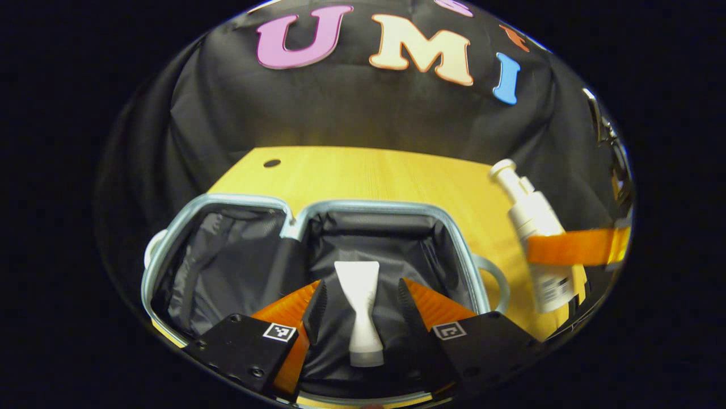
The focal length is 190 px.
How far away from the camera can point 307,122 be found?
1.752 feet

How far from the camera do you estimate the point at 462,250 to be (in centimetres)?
21.2

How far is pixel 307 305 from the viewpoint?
0.095 m

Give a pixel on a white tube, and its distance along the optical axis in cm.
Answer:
(360, 307), 19.2 cm

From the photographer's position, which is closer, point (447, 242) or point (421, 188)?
point (447, 242)

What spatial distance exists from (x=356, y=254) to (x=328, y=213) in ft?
0.262

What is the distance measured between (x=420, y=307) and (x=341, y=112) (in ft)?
1.975

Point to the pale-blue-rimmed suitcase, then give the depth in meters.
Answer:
[317, 207], 0.257 meters

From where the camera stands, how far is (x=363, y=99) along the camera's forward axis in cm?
47.8

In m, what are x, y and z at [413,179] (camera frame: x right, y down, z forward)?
(0.144, -0.087, 0.485)

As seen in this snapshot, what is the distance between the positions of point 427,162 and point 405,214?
0.396m

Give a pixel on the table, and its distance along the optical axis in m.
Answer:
(368, 170), 0.500 m

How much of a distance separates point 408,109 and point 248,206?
55.1 cm

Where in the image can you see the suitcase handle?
(499,277)

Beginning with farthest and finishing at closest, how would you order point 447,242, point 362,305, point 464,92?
point 464,92 > point 447,242 > point 362,305

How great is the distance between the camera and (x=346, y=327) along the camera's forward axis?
0.577 feet

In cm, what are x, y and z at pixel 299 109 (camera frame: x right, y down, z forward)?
(-20.6, -36.5, 49.5)

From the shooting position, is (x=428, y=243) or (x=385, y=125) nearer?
(x=428, y=243)

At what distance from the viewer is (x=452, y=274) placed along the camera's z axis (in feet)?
0.682

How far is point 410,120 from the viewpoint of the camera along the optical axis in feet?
1.746

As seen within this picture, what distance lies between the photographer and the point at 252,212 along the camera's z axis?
0.264 meters
